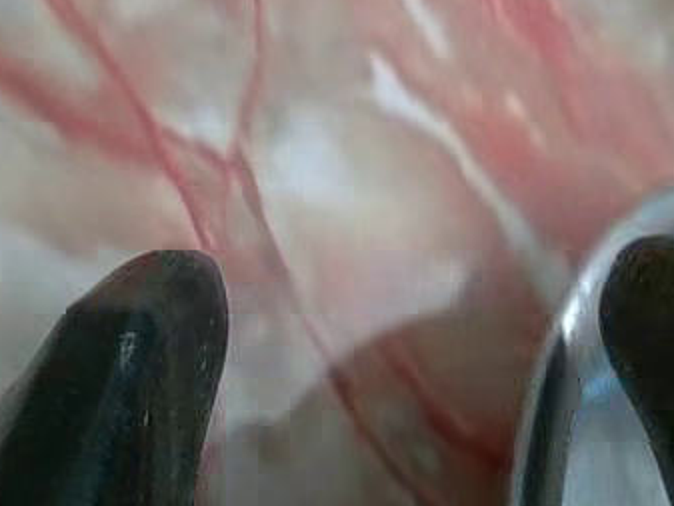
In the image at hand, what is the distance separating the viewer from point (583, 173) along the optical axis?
0.673 ft

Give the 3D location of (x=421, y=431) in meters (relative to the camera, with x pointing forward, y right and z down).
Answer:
(0.144, 0.015, 0.032)

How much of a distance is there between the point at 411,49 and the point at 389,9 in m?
0.01

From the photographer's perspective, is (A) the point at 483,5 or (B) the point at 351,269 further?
(A) the point at 483,5

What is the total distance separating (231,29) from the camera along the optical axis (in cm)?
16.1

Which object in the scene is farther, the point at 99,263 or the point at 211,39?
the point at 211,39

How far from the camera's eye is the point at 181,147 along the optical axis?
5.66 inches

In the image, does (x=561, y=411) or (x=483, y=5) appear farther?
(x=483, y=5)

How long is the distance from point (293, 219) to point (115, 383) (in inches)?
3.23

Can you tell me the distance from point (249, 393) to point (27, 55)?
0.07 meters

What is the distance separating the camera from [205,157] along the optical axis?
0.478ft

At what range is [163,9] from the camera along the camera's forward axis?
154 mm

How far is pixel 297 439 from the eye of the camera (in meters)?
0.13

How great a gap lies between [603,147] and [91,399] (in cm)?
17.7

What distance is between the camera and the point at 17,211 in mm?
123

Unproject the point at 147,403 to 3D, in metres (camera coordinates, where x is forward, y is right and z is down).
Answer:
(0.072, -0.017, 0.013)

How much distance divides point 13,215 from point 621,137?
0.16 metres

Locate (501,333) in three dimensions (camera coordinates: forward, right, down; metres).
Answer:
(0.166, 0.034, 0.017)

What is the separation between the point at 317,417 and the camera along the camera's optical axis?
5.29 inches

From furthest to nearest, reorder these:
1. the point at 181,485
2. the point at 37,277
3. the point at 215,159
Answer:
the point at 215,159 > the point at 37,277 > the point at 181,485

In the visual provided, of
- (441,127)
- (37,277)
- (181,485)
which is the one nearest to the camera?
(181,485)

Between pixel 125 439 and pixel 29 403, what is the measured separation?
0.035ft

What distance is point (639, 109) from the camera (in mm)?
233
